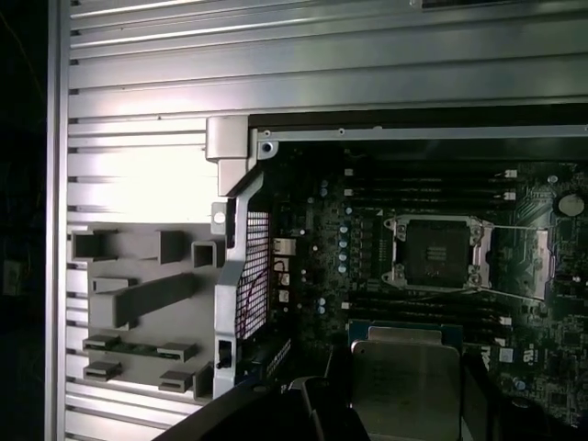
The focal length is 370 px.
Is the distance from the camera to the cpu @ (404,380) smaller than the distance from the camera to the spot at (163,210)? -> yes
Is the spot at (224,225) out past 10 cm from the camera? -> yes
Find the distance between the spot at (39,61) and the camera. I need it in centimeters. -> about 139.4 cm
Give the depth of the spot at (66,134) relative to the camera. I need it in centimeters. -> about 48.8 cm
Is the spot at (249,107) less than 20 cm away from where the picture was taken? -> no
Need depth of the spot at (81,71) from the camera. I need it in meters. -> about 0.481 m
